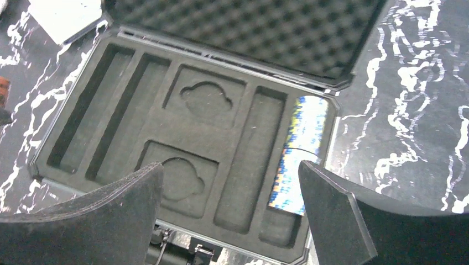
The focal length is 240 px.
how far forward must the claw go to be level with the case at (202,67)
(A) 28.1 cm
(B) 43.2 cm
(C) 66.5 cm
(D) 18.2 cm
D
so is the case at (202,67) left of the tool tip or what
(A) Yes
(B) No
A
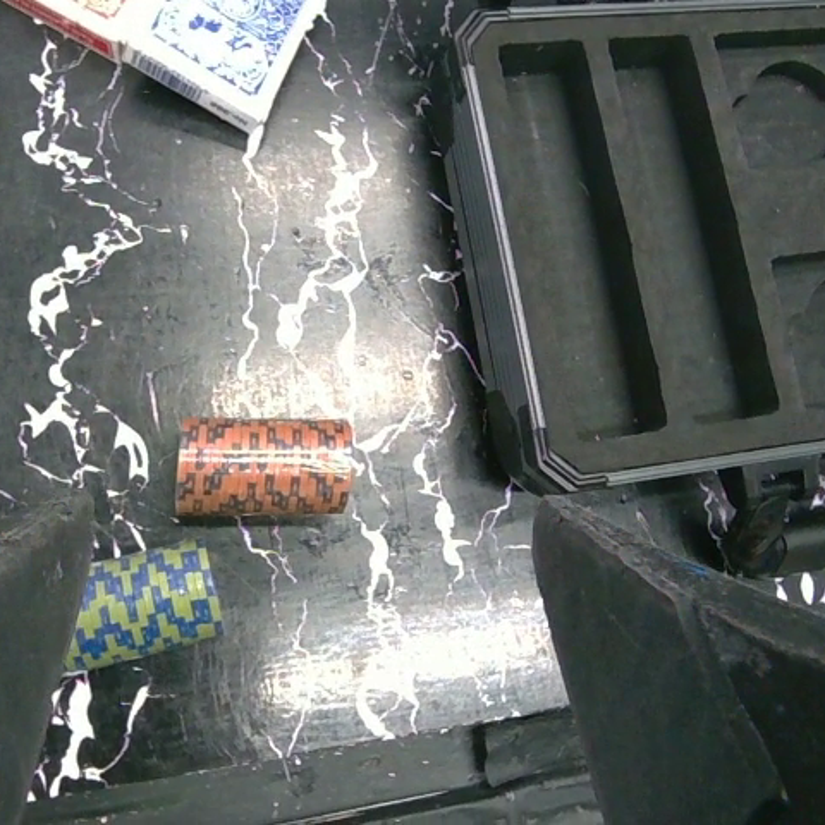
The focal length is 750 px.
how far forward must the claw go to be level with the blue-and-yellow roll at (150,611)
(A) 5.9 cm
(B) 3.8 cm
B
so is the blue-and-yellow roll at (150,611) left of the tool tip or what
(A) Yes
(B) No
A
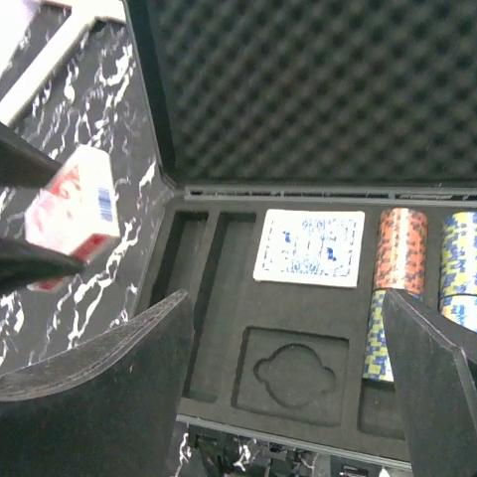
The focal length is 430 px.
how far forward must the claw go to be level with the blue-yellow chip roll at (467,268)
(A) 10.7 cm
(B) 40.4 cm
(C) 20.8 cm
A
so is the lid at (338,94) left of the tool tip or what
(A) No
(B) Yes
A
